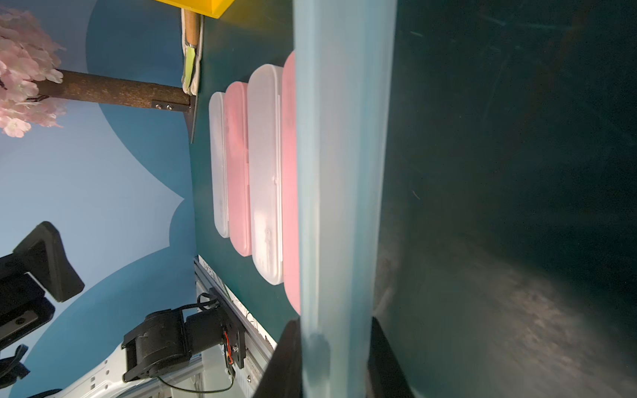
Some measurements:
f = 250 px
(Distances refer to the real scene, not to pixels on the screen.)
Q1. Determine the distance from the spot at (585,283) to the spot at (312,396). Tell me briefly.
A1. roughly 10.8 cm

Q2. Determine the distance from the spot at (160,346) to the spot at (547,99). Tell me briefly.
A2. roughly 51.8 cm

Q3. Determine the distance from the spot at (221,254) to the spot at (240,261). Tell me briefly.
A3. roughly 11.3 cm

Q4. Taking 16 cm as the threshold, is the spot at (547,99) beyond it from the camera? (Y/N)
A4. N.

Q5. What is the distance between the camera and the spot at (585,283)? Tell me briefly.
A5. Close to 9.4 cm.

